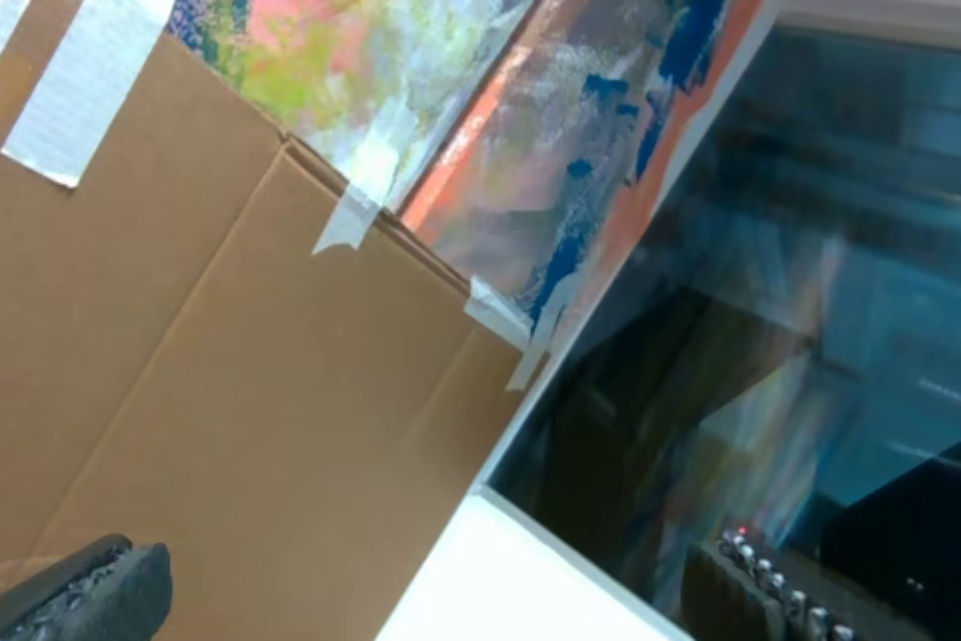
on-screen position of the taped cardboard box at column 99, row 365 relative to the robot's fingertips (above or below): above
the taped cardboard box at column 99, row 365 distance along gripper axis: 34.7cm
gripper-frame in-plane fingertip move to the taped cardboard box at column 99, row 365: 24.3cm to the left; 15.0cm down
